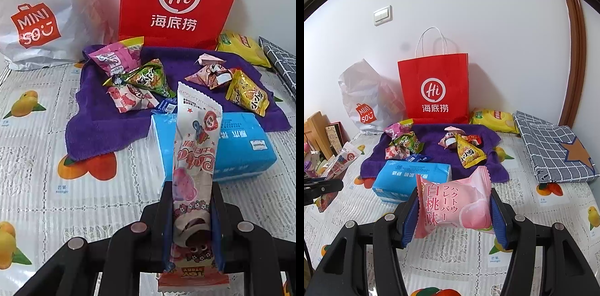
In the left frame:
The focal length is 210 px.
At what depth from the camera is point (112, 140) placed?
276mm

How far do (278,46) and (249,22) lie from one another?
17.2cm

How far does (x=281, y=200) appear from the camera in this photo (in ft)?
0.84

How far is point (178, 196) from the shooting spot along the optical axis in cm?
9.8

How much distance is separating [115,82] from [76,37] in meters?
0.14

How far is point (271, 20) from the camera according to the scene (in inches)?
18.24

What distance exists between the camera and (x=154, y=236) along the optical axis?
74 millimetres

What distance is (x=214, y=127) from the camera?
0.11 m

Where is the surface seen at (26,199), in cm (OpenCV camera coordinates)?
(-16.3, 6.7, 23.2)

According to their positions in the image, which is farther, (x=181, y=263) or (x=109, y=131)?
(x=109, y=131)

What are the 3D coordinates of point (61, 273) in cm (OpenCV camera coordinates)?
(-3.3, 4.3, 5.9)

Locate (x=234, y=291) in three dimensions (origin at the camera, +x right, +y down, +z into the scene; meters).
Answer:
(0.089, 0.170, 0.181)

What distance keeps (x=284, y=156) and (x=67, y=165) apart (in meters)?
0.35

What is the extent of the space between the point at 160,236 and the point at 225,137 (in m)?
0.19

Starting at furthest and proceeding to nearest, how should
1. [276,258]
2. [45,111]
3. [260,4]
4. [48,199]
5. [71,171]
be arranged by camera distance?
[260,4] → [45,111] → [71,171] → [48,199] → [276,258]

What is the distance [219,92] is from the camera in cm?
37.6

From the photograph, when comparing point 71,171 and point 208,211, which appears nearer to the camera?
point 208,211

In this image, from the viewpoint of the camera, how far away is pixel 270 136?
0.33m

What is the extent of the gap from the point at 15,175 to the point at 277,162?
1.334 ft

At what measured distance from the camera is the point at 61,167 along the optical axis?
265mm

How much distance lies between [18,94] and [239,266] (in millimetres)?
422

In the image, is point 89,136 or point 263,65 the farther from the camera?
point 263,65

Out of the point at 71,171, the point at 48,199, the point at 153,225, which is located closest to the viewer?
the point at 153,225
